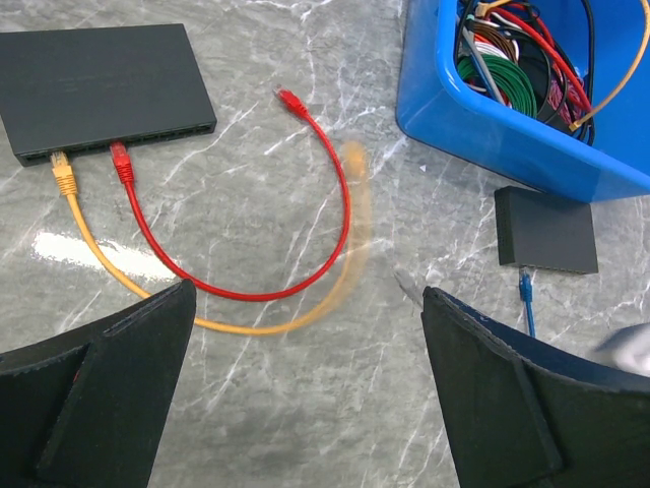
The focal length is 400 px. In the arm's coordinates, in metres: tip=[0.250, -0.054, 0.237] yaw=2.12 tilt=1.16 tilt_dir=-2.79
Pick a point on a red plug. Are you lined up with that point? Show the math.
Red plug: at (118, 151)
Where the gripper would land if lowered straight down: (211, 321)
Error right in the image ≈ -0.090 m
Error up in the image ≈ 0.136 m
Image right, in the arm's axes = (cos(yaw), sin(yaw)) = (cos(2.12), sin(2.12)) = (-0.522, 0.853)
Image up, in the arm's axes = (-sin(yaw), cos(yaw)) = (-0.853, -0.522)
Move = error right · image right + error up · image up = -0.090 · (-0.522, 0.853) + 0.136 · (-0.853, -0.522) = (-0.069, -0.148) m
New position = tip + move = (0.250, -0.054) + (-0.069, -0.148) = (0.181, -0.202) m
Length of the move = √((-0.069)² + (-0.148)²) = 0.163 m
Lined up (within 0.02 m)? 0.163 ≥ 0.02, so no
